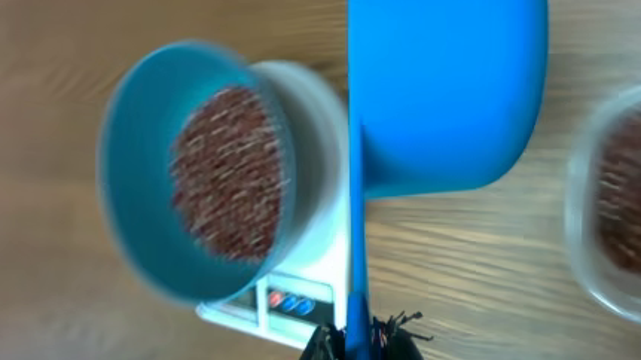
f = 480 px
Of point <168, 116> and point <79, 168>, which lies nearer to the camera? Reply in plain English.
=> Should be point <168, 116>.
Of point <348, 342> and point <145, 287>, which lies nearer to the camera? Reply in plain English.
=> Should be point <348, 342>.
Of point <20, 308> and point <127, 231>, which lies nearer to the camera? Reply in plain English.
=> Should be point <127, 231>.
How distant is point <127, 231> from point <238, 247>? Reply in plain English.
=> About 8 cm.
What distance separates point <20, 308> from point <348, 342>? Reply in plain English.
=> Roughly 68 cm.
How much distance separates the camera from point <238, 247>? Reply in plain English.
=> About 36 cm.
